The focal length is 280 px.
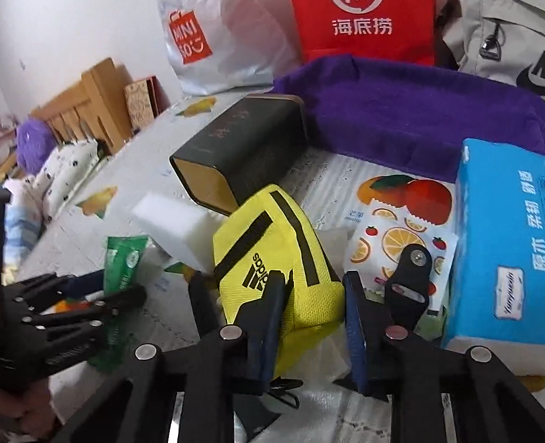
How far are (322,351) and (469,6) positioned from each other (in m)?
0.46

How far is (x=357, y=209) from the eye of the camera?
226 mm

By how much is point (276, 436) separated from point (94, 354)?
121 mm

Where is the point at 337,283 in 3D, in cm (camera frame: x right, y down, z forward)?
(2.7, 2.7, 11.6)

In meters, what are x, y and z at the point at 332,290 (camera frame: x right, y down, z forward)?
(0.025, 0.029, 0.113)

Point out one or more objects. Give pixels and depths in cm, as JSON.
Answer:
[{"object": "yellow pouch", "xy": [276, 258], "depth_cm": 13.9}]

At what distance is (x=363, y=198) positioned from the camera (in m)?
0.23

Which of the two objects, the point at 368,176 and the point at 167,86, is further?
the point at 167,86

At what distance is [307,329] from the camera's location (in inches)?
4.26

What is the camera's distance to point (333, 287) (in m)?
0.11

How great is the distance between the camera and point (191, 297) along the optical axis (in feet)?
0.65

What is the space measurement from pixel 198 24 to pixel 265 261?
0.42 metres

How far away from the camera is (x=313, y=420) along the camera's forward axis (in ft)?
0.42

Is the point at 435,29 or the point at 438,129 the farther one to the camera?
the point at 435,29

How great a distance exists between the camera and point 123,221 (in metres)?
0.30

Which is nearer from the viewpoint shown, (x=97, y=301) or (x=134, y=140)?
(x=97, y=301)

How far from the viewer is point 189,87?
0.51 metres
